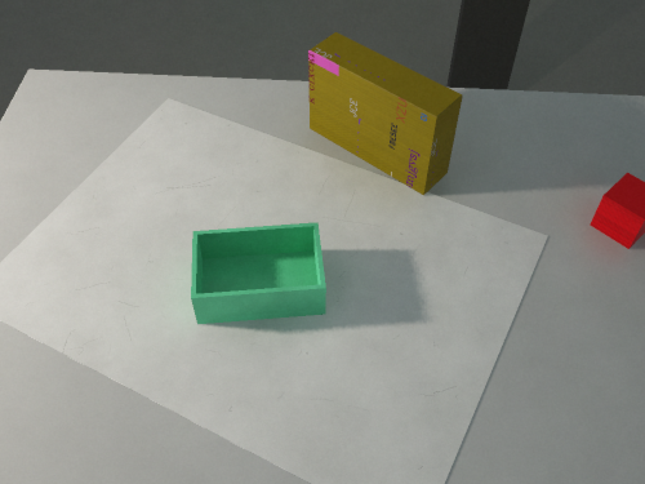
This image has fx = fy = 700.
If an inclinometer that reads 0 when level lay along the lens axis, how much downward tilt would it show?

Roughly 51°.

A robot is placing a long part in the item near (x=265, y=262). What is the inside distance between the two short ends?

Roughly 97 mm.

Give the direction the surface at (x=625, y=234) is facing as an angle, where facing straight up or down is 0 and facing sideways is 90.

Roughly 90°.

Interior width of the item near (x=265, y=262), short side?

Roughly 61 mm.

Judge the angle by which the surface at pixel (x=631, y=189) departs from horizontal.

Roughly 0°.

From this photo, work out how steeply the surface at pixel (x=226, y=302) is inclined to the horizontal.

Roughly 89°.

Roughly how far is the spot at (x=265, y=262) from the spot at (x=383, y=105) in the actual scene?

Roughly 174 mm.

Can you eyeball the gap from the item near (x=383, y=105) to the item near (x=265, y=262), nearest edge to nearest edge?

Roughly 113 mm.

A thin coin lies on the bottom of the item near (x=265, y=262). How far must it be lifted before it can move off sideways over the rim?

Roughly 33 mm.

